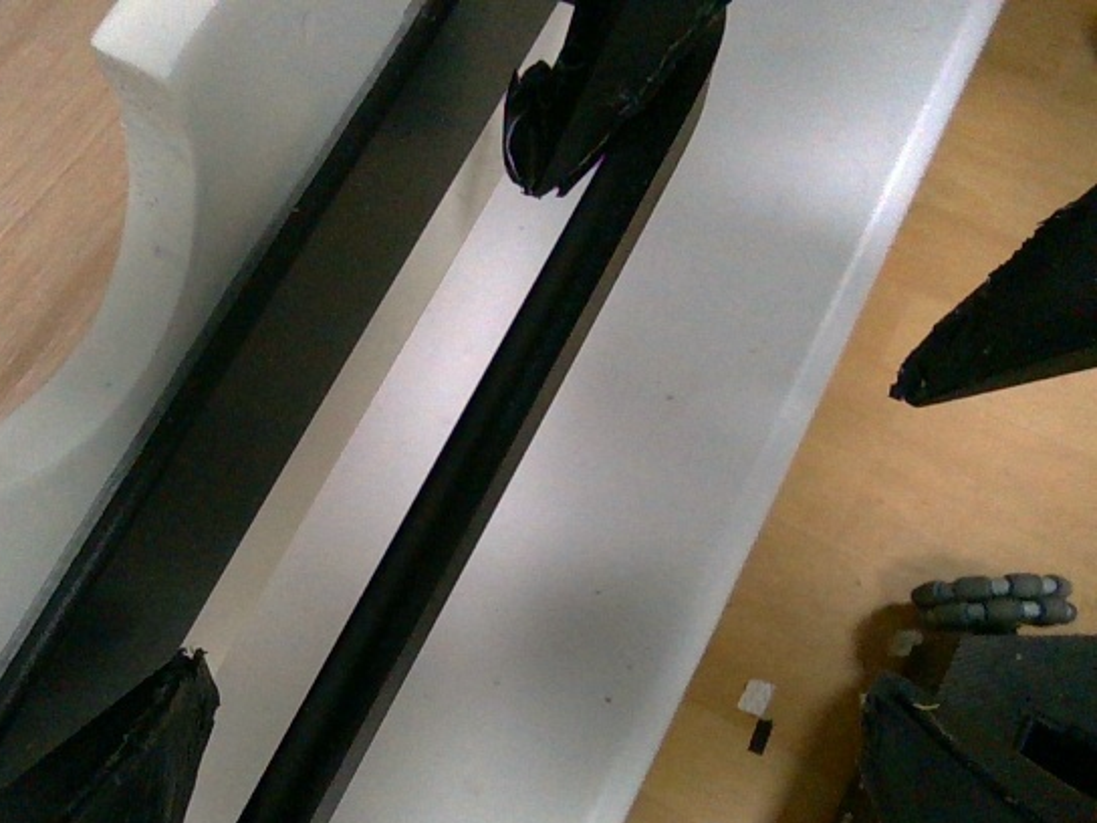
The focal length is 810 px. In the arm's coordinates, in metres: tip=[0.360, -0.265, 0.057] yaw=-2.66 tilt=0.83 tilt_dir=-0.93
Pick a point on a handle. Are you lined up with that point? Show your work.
Handle: at (452, 523)
Going straight down, the gripper lands at: (552, 710)
Error right in the picture ~ -0.008 m
Error up in the picture ~ 0.017 m
Picture right, in the arm's axes = (cos(yaw), sin(yaw)) = (cos(-2.66), sin(-2.66)) = (-0.886, -0.463)
Picture up, in the arm's axes = (-sin(yaw), cos(yaw)) = (0.463, -0.886)
Move = error right * picture right + error up * picture up = -0.008 * (-0.886, -0.463) + 0.017 * (0.463, -0.886) = (0.015, -0.011) m
Target = tip + move = (0.360, -0.265) + (0.015, -0.011) = (0.375, -0.276) m
Length of the move = sqrt(0.015**2 + (-0.011)**2) = 0.019 m
Lined up (within 0.02 m)? 0.019 < 0.02, so yes
